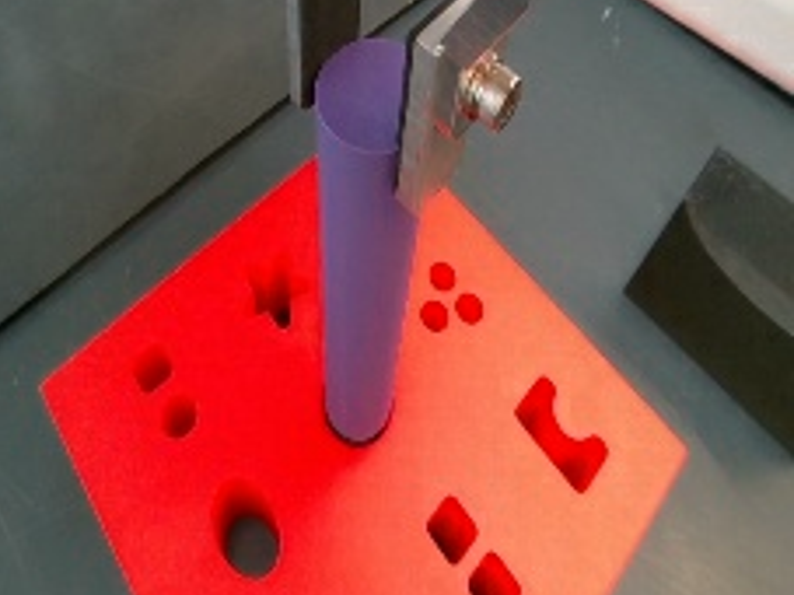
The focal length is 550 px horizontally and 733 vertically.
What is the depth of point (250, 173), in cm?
39.7
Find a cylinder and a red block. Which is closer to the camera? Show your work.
Cylinder: pixel (369, 236), depth ≈ 15.9 cm
Red block: pixel (515, 474), depth ≈ 25.9 cm
Comparison: 15.9 < 25.9
Closer: cylinder
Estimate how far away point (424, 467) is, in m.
0.260
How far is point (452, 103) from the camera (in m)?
0.116
